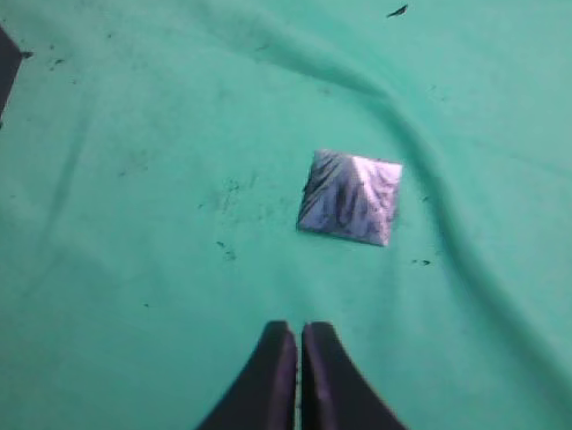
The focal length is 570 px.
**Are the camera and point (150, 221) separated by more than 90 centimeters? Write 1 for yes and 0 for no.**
0

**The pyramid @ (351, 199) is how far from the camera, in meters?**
about 0.381 meters

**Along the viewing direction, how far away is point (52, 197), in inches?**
about 15.5 inches

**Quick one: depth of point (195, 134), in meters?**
about 0.407 meters

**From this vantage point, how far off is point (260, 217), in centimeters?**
about 38.1 centimeters

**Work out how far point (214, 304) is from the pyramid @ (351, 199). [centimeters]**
about 11.4 centimeters

